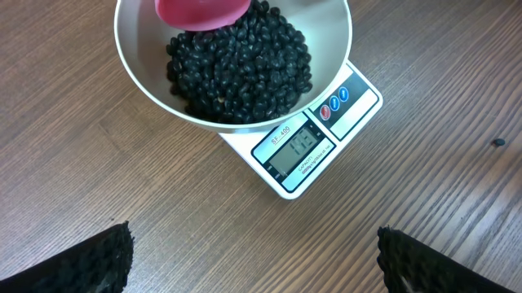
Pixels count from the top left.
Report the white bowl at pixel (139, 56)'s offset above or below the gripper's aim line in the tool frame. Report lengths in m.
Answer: Move 0.05 meters up.
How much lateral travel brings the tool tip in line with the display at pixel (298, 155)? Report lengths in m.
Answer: 0.04 meters right, approximately.
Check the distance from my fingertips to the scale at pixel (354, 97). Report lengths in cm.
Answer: It's 22 centimeters.
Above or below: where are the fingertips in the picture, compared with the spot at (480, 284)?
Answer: In the picture, the fingertips are above the spot at (480, 284).
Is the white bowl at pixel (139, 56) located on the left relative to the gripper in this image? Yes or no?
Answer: yes
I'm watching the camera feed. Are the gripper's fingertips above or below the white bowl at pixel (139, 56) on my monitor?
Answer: The gripper's fingertips appear below the white bowl at pixel (139, 56) in the picture.
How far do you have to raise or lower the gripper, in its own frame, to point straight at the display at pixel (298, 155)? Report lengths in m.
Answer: Move the gripper 0.05 meters down.
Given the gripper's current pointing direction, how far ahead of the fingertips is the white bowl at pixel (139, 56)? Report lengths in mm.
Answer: About 137 millimeters, forward only.
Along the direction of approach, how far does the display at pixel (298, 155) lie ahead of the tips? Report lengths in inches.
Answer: 6 inches ahead.
